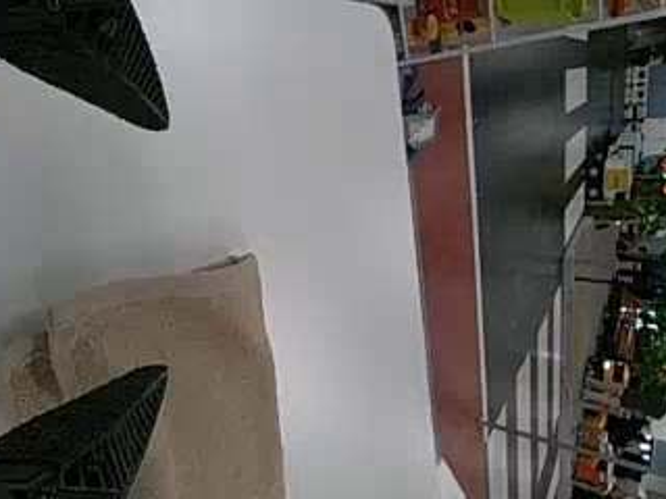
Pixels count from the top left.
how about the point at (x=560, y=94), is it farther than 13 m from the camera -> nope
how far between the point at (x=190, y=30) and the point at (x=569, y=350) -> ~7.78 m
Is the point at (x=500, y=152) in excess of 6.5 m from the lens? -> nope
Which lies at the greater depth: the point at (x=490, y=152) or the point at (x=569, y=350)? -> the point at (x=569, y=350)
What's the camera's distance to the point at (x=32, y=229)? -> ~0.24 m
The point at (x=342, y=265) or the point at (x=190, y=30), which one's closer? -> the point at (x=190, y=30)
